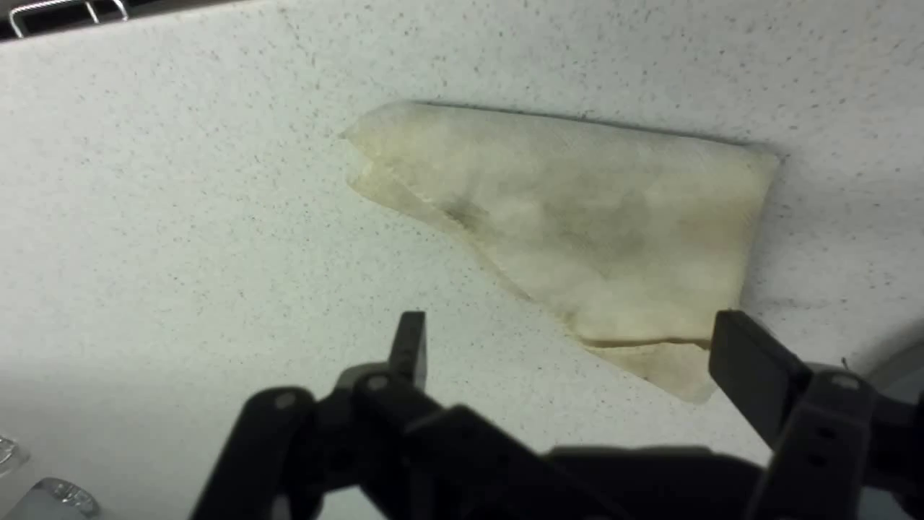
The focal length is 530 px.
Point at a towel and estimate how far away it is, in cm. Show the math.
Position in the image: (591, 217)
Edges: (359, 167), (744, 278)
Apparent span = √((744 - 359)² + (278 - 167)²) = 401 px
Actual span ≈ 22.1 cm
Distance from the camera = focal length × actual span / apparent span = 530 × 22.1 / 401 = 29.2 cm
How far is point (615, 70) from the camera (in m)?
0.243
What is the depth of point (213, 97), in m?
0.292
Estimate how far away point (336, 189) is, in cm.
31.2
